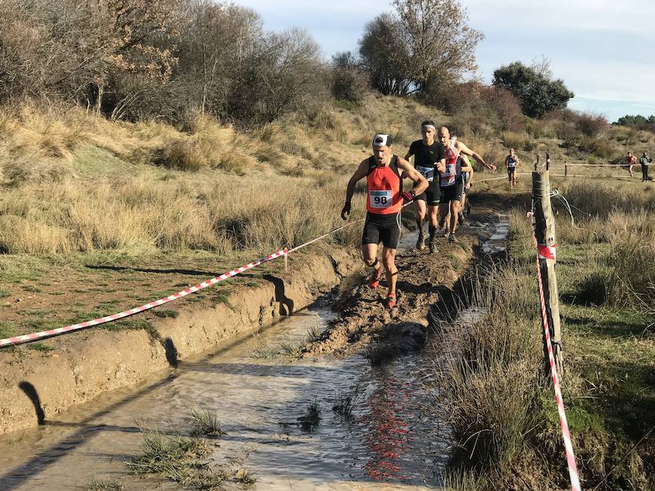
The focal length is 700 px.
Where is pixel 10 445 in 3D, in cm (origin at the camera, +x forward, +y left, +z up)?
(568, 258, -163)

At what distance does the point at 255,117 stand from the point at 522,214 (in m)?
17.5

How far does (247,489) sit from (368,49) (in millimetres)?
47474

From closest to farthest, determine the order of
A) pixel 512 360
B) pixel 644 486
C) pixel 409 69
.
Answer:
pixel 644 486
pixel 512 360
pixel 409 69

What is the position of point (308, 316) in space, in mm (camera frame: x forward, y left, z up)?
(10333, 275, -1051)

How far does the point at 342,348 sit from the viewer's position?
844 centimetres

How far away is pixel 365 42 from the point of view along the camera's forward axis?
49.8 meters

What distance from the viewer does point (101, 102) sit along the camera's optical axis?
24.3 metres

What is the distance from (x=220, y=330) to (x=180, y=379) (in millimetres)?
1572

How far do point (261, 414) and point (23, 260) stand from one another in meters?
5.56

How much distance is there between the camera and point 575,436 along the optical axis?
16.8 ft

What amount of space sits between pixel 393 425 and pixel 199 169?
1478 cm

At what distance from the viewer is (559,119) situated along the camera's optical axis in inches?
1991

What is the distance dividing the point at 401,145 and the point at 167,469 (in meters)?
33.5

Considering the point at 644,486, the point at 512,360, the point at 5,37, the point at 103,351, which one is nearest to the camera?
the point at 644,486

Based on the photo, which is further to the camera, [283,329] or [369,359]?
[283,329]

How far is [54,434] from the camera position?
19.5 ft

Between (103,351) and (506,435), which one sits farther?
(103,351)

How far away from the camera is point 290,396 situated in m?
7.00

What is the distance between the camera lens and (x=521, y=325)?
626 cm

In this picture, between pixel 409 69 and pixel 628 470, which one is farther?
pixel 409 69

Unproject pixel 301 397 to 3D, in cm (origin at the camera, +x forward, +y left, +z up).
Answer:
(697, 26, -152)

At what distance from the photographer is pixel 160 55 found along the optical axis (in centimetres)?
2589
